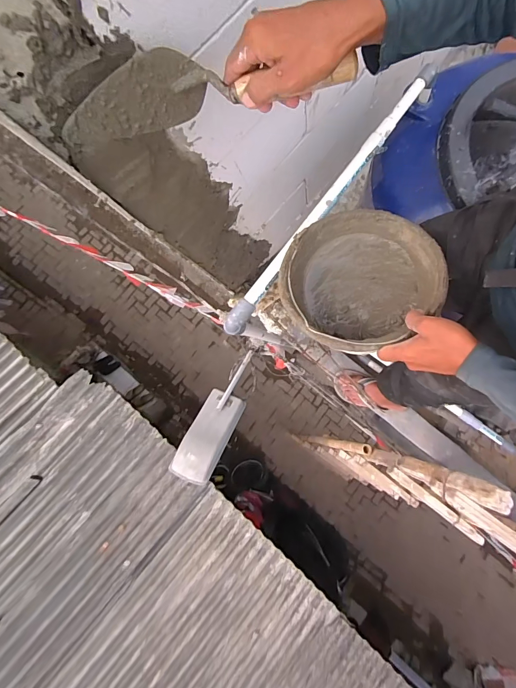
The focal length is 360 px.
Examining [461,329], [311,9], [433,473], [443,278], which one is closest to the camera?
[311,9]

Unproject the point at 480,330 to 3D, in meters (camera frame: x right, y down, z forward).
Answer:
(0.378, -0.032, 0.561)

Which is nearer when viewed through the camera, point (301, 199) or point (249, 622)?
point (301, 199)

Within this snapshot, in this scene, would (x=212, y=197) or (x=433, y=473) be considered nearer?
(x=212, y=197)

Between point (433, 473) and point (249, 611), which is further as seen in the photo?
point (249, 611)

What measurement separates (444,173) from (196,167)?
474 mm

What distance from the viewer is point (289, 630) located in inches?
83.35

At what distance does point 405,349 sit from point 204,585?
7.071 ft

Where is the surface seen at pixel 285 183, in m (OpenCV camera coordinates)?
(0.082, -0.450, 0.907)

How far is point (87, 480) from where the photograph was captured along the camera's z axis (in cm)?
230.2

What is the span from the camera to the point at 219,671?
6.956ft

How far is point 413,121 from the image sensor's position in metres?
0.666

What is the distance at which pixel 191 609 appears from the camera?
2.171 meters

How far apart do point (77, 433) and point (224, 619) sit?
4.068 ft

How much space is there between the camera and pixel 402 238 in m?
0.567

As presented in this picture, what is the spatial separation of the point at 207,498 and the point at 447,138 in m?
2.144

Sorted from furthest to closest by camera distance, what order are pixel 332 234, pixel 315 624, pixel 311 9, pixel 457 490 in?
pixel 315 624 > pixel 457 490 > pixel 332 234 > pixel 311 9

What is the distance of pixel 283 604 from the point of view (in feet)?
6.988

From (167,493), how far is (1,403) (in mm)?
1069

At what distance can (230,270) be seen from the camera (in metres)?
1.035

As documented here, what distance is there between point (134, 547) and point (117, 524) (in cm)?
14.6

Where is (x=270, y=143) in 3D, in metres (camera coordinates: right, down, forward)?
(0.029, -0.430, 0.690)

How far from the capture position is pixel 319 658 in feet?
6.638
